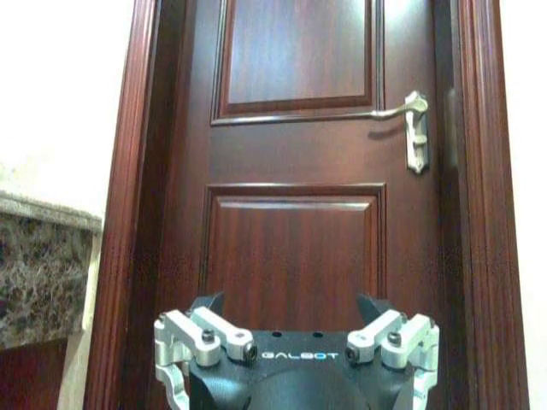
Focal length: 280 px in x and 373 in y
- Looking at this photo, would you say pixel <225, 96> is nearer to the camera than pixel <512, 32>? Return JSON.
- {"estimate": false}
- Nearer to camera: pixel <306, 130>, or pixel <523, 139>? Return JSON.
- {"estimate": "pixel <523, 139>"}
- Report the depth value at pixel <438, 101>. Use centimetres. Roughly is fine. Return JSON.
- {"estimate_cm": 62}
